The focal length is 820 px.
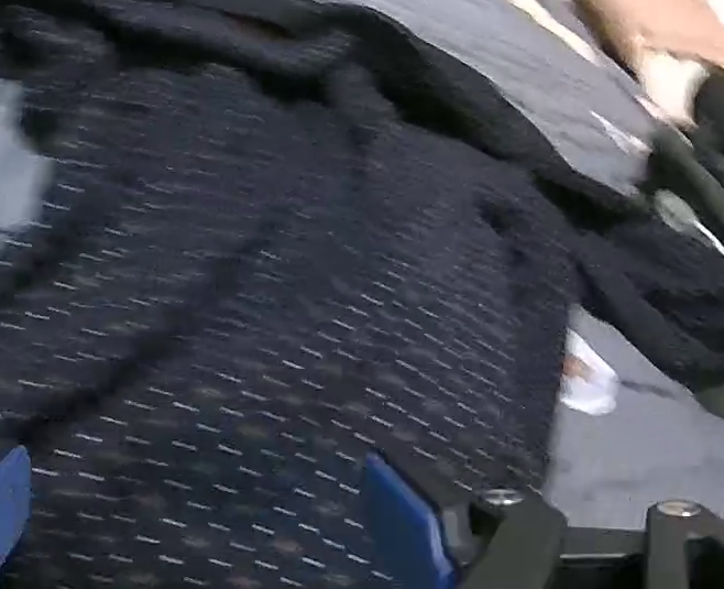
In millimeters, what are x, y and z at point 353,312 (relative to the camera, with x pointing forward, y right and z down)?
(323, -3, 7)

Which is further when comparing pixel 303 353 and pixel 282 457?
pixel 303 353

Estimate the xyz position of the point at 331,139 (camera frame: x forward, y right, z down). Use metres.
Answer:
(0.420, -0.015, -0.080)

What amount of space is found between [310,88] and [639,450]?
0.891 feet

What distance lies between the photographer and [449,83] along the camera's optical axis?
50.8 centimetres

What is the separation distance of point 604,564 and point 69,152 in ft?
0.83

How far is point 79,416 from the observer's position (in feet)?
0.70

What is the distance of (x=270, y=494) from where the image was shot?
239 mm

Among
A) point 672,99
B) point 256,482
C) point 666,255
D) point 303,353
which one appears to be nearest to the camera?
point 256,482

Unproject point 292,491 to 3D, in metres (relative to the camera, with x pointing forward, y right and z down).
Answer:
(0.245, -0.020, 0.060)

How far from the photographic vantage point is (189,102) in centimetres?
36.4

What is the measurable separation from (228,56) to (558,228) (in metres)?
0.21

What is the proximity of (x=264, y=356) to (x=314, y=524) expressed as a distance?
0.06 meters

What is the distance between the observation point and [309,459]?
0.26 metres

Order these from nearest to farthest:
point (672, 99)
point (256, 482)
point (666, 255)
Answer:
point (256, 482)
point (666, 255)
point (672, 99)

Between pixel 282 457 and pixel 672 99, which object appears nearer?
pixel 282 457

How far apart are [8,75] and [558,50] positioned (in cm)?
89.5

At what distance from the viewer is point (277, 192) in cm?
34.9

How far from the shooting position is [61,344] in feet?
0.74

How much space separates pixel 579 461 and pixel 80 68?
0.969 ft

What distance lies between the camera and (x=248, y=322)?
0.928 ft

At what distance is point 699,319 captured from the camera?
0.50 meters
